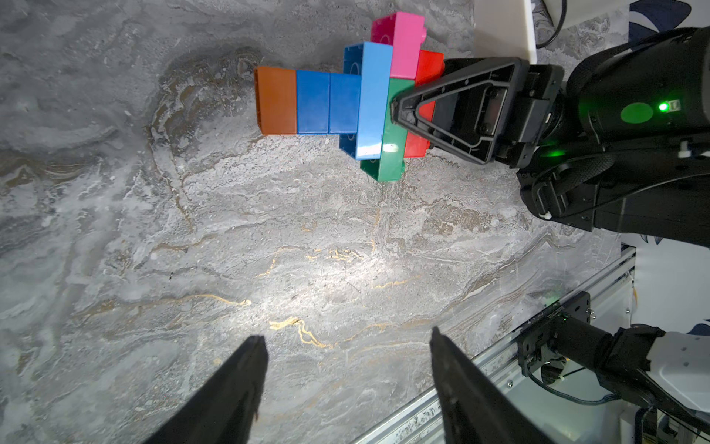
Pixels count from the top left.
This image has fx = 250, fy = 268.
**Question:** Estimate the gripper-frame move that brings the fingertips to the long light blue brick near column 370, row 100. (Unit: centimeters) Digits only. Count right and up and forward as positive.
**Answer:** 1.3, 7.5, 11.0

**Question:** Is the orange brick near column 276, row 100 left or right of the gripper, and by how much in centimeters? Digits only. Use signs: + is right.
**Answer:** -4.1

**Question:** does the pink brick near column 403, row 37 fall within 7cm of gripper tips
**Answer:** no

**Question:** which direction should the robot hand go, and how much, to face the green brick near column 392, row 154 straight on
(Unit: centimeters) Digits only. Positive means right and up.
**Answer:** 3.1, 4.1

**Question:** Which way in the onboard image, up or down, gets the tool pointing at the orange brick near column 276, row 100?
**Answer:** up

**Question:** What is the remaining forward travel for the fingers to reach the green brick near column 392, row 154 in centimeters? Digits only.
**Answer:** 11.6

**Question:** How far forward of the tool tip is the orange brick near column 276, row 100, along the tool axis in centimeters? Digits only.
**Answer:** 8.7

